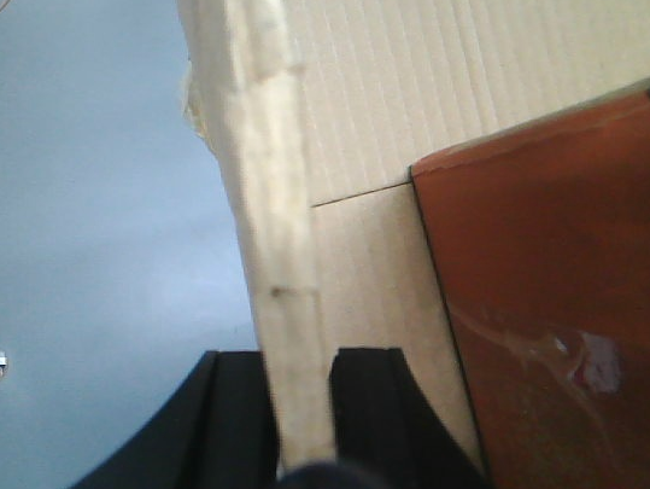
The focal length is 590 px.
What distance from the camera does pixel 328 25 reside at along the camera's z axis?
0.846 ft

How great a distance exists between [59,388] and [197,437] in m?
1.135

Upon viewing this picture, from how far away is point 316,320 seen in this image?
81 millimetres

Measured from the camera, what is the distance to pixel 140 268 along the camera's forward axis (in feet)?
3.667

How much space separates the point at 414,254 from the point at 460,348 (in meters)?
0.045

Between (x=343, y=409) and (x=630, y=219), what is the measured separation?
4.40 inches

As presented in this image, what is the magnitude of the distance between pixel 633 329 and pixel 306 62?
162mm

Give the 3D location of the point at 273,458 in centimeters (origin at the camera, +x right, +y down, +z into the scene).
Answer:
(-0.8, 3.1, 8.8)

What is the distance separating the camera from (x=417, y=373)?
27.2 centimetres

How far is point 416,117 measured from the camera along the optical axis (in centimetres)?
26.5

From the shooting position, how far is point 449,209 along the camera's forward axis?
24.3 cm

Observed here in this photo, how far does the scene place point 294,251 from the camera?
0.257 feet

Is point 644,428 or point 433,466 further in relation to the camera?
point 644,428

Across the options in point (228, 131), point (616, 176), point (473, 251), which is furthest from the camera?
point (473, 251)

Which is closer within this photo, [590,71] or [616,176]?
[616,176]

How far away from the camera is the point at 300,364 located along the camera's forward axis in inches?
3.25

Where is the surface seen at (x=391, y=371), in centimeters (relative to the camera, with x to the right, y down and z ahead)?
(1.1, 2.1, 10.2)

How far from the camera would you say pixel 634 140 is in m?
0.154

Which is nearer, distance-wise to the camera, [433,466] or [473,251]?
[433,466]

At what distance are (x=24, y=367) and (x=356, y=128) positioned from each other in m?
1.026

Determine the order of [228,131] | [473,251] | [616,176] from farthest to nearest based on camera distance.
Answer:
[473,251], [616,176], [228,131]

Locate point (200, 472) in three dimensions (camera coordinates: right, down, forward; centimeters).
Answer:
(-1.7, 3.1, 8.2)

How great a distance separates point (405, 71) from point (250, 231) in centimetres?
20.5
